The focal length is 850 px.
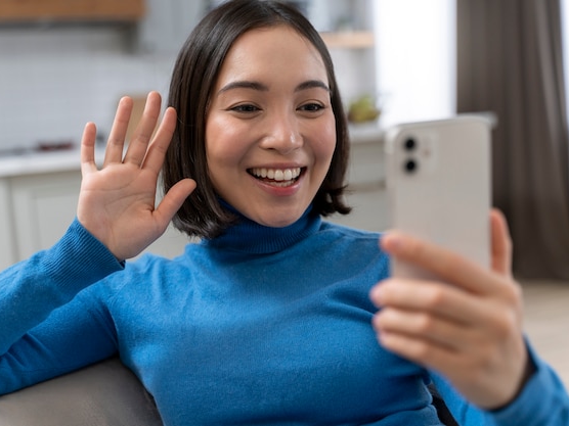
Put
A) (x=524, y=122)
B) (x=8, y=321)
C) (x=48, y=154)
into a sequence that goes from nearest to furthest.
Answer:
(x=8, y=321), (x=48, y=154), (x=524, y=122)

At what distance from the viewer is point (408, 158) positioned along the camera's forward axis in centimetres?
71

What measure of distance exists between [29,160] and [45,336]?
2.27 m

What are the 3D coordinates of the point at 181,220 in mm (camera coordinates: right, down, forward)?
(-157, 11, 1301)

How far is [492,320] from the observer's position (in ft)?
2.05

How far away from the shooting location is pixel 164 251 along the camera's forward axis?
1719 millimetres

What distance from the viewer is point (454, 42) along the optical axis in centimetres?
469

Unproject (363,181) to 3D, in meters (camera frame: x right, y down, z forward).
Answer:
(0.37, -0.15, 3.99)

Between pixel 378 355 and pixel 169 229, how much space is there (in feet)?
2.44

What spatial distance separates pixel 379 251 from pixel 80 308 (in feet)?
1.40

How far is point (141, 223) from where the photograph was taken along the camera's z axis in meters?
1.08

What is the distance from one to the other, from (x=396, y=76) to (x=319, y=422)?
4.12 m

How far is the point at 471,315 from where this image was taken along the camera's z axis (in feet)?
2.02

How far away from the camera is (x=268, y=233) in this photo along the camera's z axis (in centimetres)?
118

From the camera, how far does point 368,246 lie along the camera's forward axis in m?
1.19

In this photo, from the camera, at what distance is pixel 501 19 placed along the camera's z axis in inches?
177

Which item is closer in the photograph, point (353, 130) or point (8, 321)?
point (8, 321)

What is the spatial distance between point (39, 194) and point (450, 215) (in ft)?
9.24

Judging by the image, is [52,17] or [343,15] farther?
[343,15]

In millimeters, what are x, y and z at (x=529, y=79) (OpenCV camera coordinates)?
(1257, -687, 4395)

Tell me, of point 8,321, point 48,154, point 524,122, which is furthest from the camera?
point 524,122

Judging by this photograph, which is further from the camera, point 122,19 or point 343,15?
point 343,15

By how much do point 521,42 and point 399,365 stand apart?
366 cm
